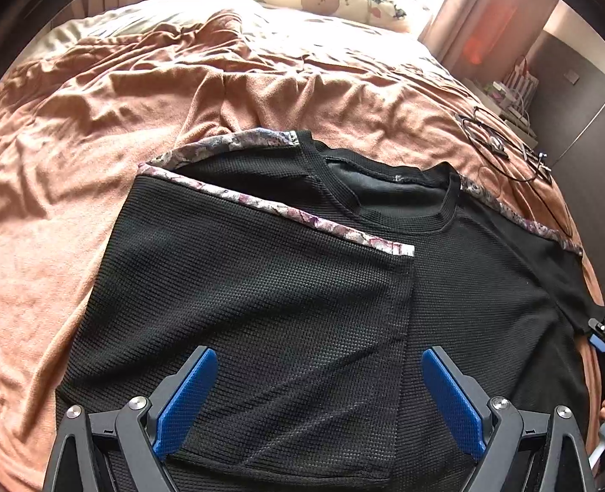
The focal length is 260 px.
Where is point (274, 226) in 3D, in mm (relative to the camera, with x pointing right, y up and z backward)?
(-21, 14, -197)

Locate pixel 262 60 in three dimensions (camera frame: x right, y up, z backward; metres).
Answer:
(-0.069, 0.305, -0.347)

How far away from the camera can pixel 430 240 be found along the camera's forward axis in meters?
0.233

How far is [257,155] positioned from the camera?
8.91 inches

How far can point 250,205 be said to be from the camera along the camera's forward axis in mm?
200

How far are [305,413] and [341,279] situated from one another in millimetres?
97

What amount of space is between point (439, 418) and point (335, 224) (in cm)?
17.5

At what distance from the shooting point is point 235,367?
142mm

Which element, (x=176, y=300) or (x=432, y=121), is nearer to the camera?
(x=176, y=300)

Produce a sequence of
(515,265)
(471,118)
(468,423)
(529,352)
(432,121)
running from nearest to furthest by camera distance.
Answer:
(468,423), (529,352), (515,265), (432,121), (471,118)

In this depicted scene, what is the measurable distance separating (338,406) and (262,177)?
18.3 cm

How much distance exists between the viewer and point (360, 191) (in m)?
0.242

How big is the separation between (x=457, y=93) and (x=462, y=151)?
0.313 metres

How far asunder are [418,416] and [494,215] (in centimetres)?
28.6

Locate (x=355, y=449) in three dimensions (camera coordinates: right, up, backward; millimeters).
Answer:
(32, -124, -123)

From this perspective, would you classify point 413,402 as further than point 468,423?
Yes

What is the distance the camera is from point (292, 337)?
16.1 cm

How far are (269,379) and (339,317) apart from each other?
2.52 inches

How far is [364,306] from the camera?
0.596ft

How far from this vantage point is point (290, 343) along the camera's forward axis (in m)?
0.159

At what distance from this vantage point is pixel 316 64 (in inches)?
14.86

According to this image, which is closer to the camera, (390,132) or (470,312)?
(470,312)

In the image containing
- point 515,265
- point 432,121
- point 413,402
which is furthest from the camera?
point 432,121
